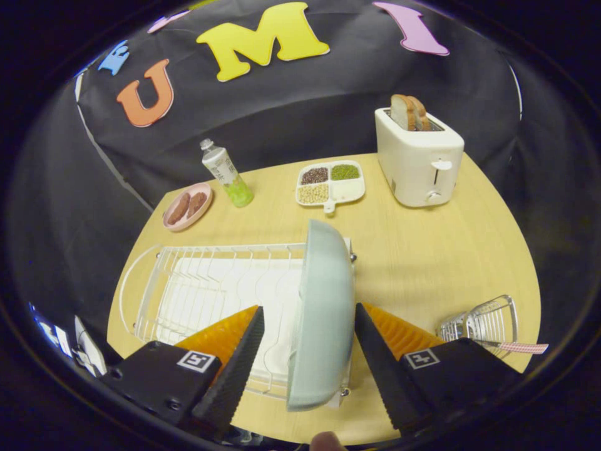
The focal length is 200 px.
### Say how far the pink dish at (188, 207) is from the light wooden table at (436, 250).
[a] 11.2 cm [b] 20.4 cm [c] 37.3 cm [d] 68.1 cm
d

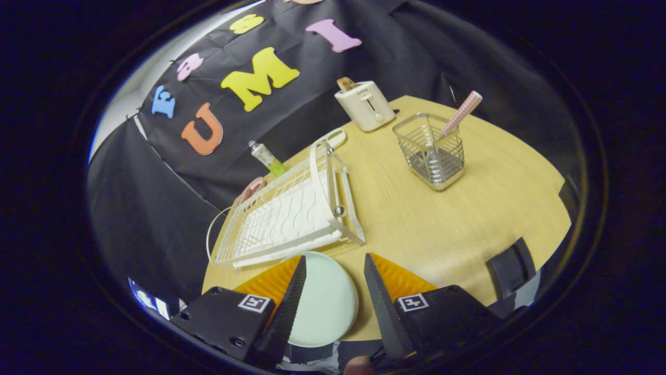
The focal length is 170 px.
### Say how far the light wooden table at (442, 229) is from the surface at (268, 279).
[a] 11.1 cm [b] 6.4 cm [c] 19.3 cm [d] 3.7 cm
c

